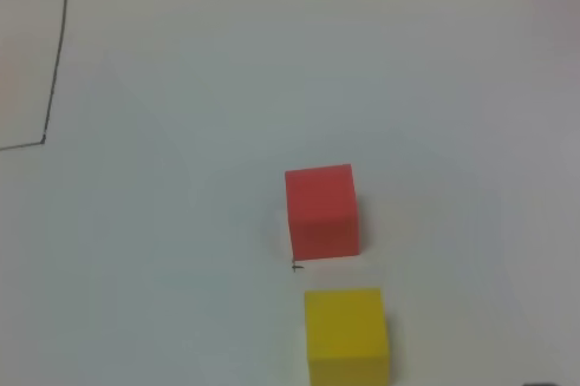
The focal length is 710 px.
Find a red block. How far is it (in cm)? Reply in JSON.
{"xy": [321, 204], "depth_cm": 41.0}
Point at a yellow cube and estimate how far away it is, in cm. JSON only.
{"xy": [345, 322], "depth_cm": 36.1}
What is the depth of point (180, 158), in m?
0.511
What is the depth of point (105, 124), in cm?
55.0
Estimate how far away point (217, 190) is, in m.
0.484
